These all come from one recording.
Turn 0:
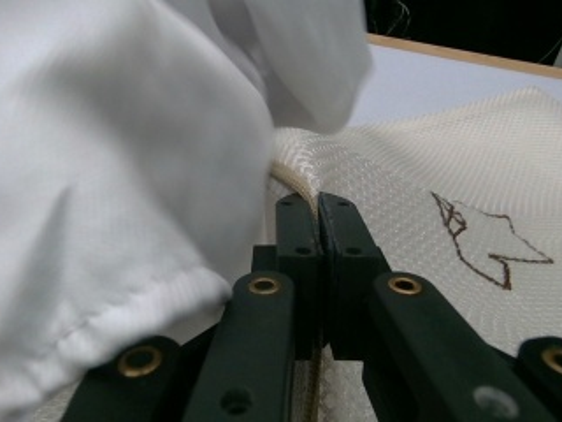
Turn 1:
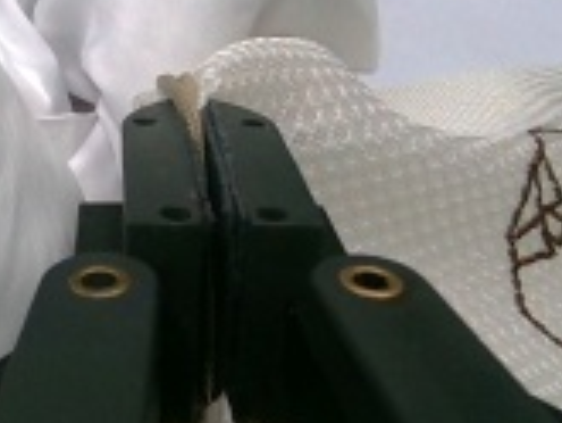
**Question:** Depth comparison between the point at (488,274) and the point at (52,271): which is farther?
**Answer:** The point at (488,274)

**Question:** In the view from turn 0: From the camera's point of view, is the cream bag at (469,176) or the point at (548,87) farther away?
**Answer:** The point at (548,87)

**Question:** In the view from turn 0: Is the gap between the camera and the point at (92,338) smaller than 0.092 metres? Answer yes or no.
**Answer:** Yes

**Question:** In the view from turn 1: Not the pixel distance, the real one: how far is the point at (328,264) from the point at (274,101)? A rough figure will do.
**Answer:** Approximately 0.10 metres

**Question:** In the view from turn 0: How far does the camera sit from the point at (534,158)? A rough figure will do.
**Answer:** Approximately 0.26 metres

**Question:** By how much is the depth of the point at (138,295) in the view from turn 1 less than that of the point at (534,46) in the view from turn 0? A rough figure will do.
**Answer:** 1.35 metres

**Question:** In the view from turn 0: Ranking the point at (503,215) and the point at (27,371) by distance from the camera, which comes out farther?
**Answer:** The point at (503,215)

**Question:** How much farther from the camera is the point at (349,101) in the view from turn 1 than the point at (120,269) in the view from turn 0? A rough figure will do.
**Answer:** 0.12 metres

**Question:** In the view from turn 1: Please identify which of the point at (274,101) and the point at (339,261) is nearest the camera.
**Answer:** The point at (339,261)

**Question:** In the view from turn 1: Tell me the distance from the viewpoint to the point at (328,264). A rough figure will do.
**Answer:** Approximately 0.08 metres

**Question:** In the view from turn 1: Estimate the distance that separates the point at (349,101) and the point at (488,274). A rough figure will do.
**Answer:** Approximately 0.08 metres

